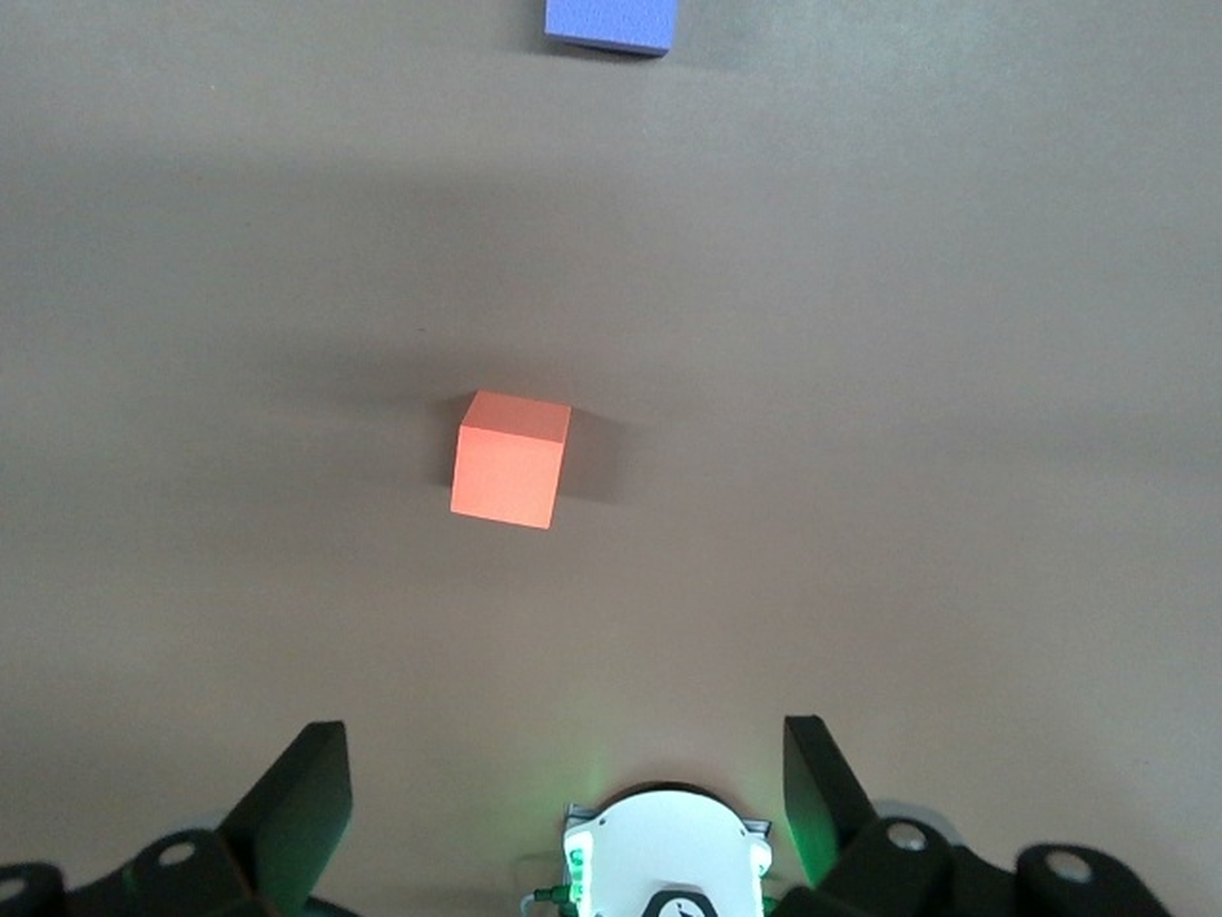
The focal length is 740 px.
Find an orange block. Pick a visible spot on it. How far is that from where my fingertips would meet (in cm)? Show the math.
Where the fingertips would meet: pixel (567, 730), depth ≈ 16.4 cm
Orange block: pixel (510, 438), depth ≈ 43.4 cm
Ahead = object depth - fingertip depth = 43.4 - 16.4 = 27.0 cm
Right of the fingertips ≈ -5.1 cm
Down from the fingertips ≈ -7.3 cm
Distance = √(ahead² + right² + down²) = √(27.0² + (-5.1)² + (-7.3)²) = 28.4 cm
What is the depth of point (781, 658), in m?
0.578
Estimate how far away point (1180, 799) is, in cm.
63.5
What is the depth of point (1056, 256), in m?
0.436
